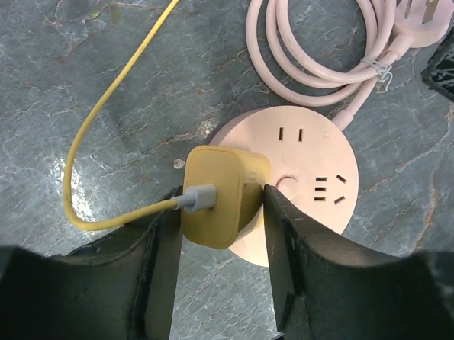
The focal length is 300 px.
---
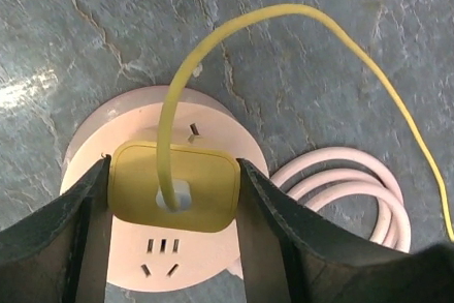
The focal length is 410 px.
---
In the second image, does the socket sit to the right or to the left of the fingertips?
Left.
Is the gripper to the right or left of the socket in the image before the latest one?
Left.
